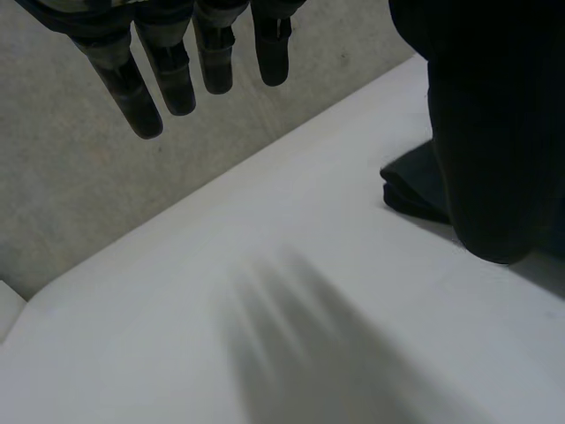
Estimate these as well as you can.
**Is the surface at x=296, y=176 nearer the camera than the surface at x=394, y=75, or is it the reverse?**
The surface at x=296, y=176.

**What's the distance to the surface at x=149, y=213 from the camera position? Report lengths in meters.**
Roughly 0.680 metres.

**How far is the surface at x=229, y=229 away from the surface at x=394, y=75? Report lengths in meters.**
Roughly 0.504 metres.

**If I'm looking through this camera, how far away is the surface at x=97, y=247? Report lengths in meters.**
Roughly 0.666 metres.

**What is the Euclidean distance between the surface at x=296, y=176 and the surface at x=149, y=213? Report lengths in meters.**
Roughly 0.318 metres.

